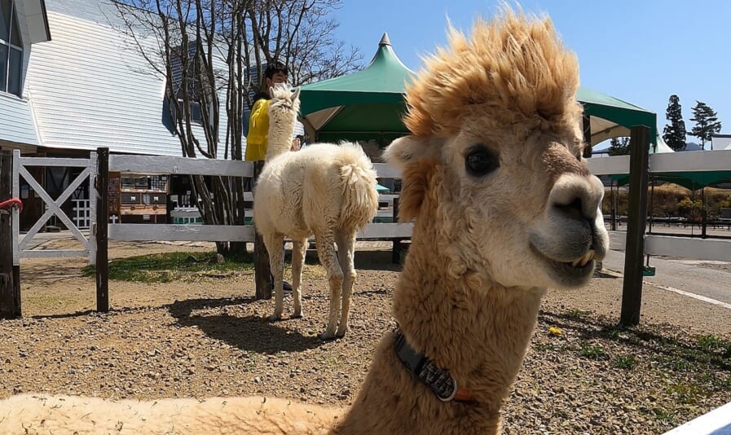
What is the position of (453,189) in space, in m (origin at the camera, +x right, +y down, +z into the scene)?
(0.29, -0.09, 1.74)

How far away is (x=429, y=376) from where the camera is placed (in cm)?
156

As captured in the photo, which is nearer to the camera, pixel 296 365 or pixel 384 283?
pixel 296 365

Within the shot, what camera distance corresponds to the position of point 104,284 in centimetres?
609

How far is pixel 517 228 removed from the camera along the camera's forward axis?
157 cm

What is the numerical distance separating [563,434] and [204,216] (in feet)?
33.0

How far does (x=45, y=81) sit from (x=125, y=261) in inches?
412

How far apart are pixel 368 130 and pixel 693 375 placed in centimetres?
1006

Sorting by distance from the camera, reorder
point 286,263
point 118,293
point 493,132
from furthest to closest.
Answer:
point 286,263
point 118,293
point 493,132

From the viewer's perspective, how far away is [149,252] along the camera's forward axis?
1387 centimetres

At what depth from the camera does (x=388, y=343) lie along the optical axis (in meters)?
1.73

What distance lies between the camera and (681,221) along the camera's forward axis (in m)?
23.0

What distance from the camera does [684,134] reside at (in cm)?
5931

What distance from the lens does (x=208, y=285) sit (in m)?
8.13

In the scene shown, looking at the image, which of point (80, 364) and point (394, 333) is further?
point (80, 364)

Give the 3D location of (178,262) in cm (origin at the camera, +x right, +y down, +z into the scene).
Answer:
(-382, 92, 1087)

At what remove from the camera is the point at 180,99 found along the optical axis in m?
19.7

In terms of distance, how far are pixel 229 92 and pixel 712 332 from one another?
1081cm

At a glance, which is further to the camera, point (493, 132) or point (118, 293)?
point (118, 293)

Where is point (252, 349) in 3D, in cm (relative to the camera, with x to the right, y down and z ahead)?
(-103, 120, 485)

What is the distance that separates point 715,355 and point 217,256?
27.9ft

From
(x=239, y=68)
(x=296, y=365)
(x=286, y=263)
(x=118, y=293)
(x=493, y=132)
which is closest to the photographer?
(x=493, y=132)

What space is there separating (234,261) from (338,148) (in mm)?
6338
